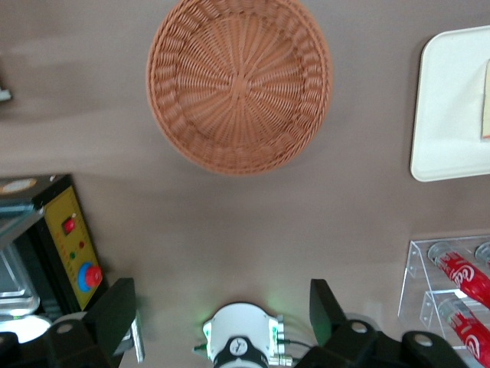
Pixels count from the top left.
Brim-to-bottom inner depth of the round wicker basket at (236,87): 4.5 cm
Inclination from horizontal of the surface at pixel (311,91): 56 deg
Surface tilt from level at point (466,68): 0 deg
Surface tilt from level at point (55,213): 88 deg
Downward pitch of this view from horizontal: 67 deg
